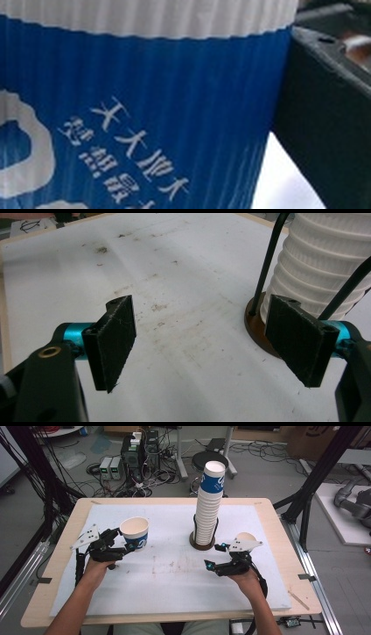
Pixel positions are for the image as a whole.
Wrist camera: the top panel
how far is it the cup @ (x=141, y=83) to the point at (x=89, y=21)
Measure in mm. about 13mm
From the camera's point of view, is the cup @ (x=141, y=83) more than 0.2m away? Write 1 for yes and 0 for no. 0
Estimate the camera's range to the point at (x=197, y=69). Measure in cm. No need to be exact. about 7cm
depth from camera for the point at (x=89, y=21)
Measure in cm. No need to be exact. about 7cm
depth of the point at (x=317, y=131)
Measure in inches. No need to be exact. about 4in
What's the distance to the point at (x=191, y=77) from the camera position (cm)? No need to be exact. about 7cm
